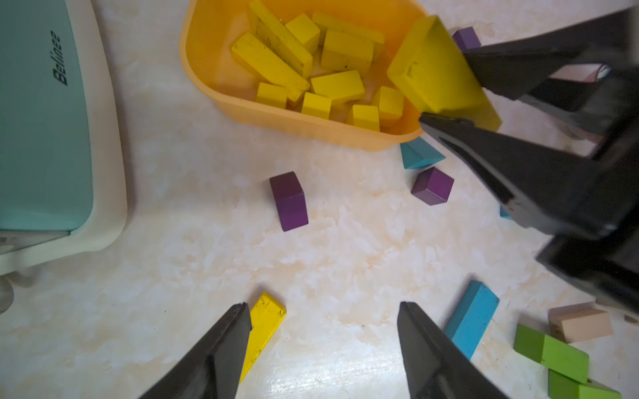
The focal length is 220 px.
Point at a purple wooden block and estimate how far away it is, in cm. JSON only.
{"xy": [285, 183], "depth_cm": 23.6}
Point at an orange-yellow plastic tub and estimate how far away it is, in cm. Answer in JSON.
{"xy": [216, 22], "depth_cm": 23.5}
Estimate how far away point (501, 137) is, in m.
0.097
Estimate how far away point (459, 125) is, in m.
0.113
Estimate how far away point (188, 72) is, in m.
0.185
